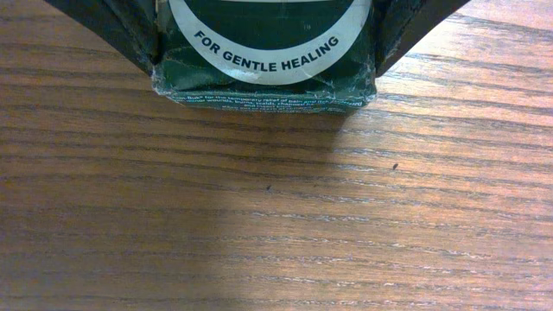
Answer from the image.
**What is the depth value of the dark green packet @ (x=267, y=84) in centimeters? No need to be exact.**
I'd say 7 cm.

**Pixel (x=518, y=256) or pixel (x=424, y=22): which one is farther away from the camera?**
Probably pixel (x=518, y=256).

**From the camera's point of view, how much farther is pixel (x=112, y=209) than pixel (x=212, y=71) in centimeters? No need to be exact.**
Around 3 cm deeper.

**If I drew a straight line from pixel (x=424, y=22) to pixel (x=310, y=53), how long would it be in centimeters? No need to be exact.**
3 cm

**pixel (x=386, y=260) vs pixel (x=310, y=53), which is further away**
Pixel (x=386, y=260), by depth.

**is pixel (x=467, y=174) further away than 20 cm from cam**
no

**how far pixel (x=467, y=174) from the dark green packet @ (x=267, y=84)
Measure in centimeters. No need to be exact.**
8 cm or so.

